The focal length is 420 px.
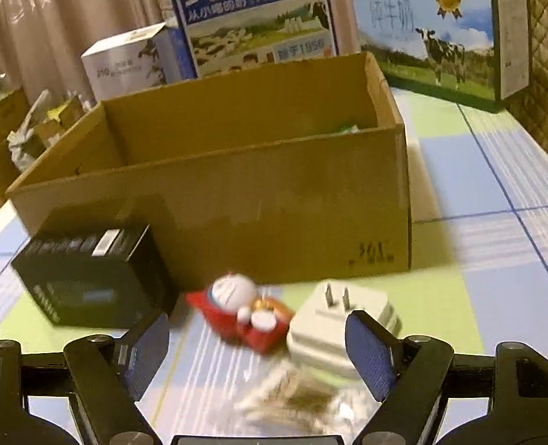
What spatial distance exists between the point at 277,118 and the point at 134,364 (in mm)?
426

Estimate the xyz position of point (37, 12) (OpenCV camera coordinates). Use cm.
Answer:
(-102.5, -91.7, 150.6)

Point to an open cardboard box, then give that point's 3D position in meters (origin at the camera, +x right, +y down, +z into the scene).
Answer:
[258,209], at (-0.011, -0.009, 0.312)

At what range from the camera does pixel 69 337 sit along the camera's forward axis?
13.63 inches

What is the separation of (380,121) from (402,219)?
12.3 cm

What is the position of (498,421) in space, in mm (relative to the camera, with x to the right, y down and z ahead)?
(37, 33, 58)

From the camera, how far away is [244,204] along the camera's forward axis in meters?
0.310

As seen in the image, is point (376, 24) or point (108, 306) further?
point (376, 24)

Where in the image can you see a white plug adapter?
(336, 318)

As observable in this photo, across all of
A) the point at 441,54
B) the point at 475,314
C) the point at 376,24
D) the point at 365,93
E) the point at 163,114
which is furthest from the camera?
the point at 376,24

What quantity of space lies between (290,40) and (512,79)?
1.083ft

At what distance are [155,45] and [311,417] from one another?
0.527 metres

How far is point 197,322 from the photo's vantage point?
1.110 ft

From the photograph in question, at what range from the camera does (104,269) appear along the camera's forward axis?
30.5 centimetres

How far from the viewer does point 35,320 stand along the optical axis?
372mm

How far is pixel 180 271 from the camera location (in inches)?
14.10

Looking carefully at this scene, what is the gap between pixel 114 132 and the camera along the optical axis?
515 mm

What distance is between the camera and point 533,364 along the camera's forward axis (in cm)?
7.5

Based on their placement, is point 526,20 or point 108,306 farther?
point 526,20

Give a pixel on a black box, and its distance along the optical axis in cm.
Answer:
(95,273), 30.9 cm

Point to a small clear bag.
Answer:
(298, 399)
